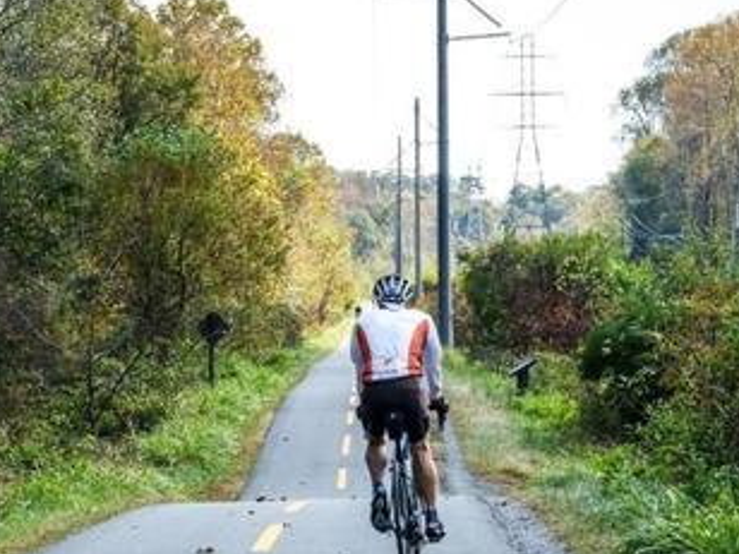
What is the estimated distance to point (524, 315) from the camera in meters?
40.1

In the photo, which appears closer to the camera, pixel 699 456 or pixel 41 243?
pixel 699 456

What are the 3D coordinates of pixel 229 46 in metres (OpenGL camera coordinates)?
(-5.47, 8.98, -54.67)

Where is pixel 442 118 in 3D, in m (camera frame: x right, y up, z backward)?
(1.84, 4.00, -35.78)

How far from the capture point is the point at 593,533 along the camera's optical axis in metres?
12.0

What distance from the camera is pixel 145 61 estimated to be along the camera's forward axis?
4372cm

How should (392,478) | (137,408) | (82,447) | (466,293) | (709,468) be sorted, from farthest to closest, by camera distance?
(466,293) > (137,408) > (82,447) > (709,468) > (392,478)

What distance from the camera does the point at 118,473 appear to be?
2170 cm

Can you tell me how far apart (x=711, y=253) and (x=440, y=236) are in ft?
46.2

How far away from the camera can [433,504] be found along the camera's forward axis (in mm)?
10196

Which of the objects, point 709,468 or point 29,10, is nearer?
point 709,468

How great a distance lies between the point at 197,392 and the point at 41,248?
5.69 meters

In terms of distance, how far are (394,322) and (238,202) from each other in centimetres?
2663

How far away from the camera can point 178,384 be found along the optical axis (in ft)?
109

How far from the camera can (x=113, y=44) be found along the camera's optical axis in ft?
142

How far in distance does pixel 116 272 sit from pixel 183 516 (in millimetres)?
18772

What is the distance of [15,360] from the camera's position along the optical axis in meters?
25.6

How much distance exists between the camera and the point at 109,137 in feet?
120

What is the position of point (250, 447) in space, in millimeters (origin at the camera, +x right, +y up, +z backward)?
(-2393, -3425, -28471)

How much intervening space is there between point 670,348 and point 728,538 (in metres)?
9.35

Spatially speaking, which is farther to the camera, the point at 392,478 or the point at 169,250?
the point at 169,250

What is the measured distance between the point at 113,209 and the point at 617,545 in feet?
76.5

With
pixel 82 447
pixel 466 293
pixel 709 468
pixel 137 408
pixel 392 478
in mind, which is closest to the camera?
pixel 392 478
